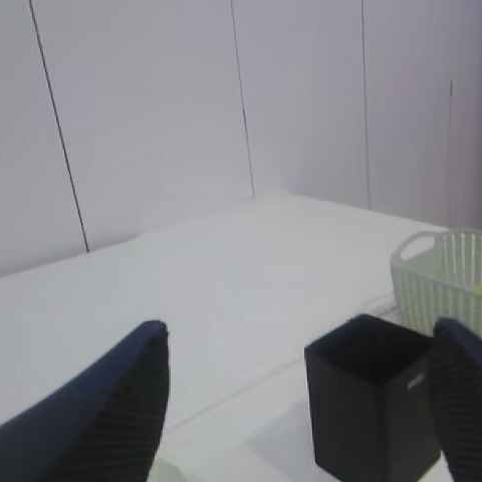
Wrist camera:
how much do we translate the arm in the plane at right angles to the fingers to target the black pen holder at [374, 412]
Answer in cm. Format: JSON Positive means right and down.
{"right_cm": 5.5, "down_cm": 16.8}
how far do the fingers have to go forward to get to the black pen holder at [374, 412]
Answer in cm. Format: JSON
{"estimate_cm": 16.9}
